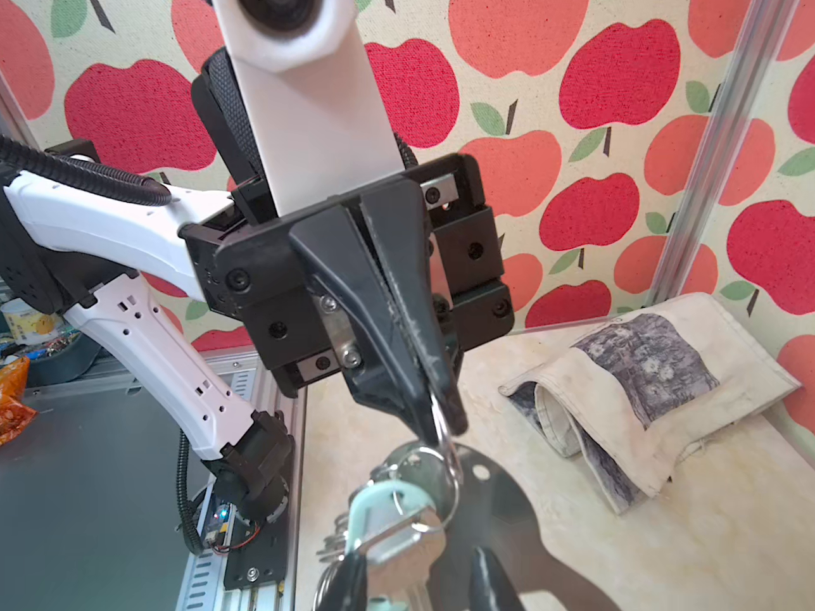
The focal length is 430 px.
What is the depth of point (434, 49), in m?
0.566
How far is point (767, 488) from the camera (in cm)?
57.0
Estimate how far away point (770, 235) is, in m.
0.643
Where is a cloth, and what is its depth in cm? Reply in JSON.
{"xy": [669, 372], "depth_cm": 62.8}
